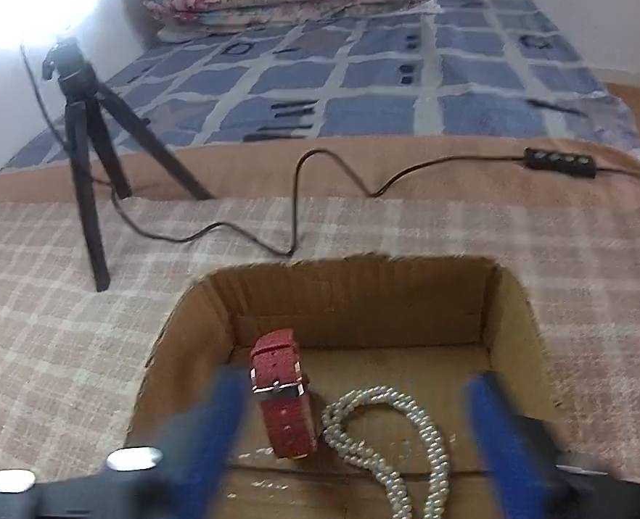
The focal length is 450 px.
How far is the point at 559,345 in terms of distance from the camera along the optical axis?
235mm

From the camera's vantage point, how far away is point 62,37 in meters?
0.270

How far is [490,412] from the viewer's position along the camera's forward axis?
0.301 feet

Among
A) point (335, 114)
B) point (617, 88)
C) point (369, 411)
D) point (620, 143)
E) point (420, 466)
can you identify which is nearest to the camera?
point (420, 466)

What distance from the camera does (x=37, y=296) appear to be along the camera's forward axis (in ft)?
1.150

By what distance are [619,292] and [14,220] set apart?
617mm

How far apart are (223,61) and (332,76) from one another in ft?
0.889

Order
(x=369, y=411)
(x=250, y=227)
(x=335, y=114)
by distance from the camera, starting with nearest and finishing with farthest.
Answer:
(x=369, y=411), (x=250, y=227), (x=335, y=114)

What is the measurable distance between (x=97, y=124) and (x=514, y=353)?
372mm

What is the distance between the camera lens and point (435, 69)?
613 millimetres

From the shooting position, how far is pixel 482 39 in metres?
0.720

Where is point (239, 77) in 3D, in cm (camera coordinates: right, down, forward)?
(-13.8, -30.3, 69.5)

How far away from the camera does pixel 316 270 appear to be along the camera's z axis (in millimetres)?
233

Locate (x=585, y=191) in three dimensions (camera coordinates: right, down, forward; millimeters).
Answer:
(227, -58, 332)

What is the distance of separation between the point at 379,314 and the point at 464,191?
16.8 centimetres

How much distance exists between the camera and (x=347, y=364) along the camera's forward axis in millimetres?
250

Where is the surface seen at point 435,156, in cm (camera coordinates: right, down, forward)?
(10.7, -9.6, 39.9)

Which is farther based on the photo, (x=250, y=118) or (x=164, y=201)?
(x=250, y=118)

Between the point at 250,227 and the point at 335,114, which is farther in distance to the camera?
the point at 335,114

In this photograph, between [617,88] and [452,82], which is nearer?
[452,82]

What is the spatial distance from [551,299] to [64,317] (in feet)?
1.203

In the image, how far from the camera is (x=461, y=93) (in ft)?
1.763

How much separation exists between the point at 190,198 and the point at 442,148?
247 mm
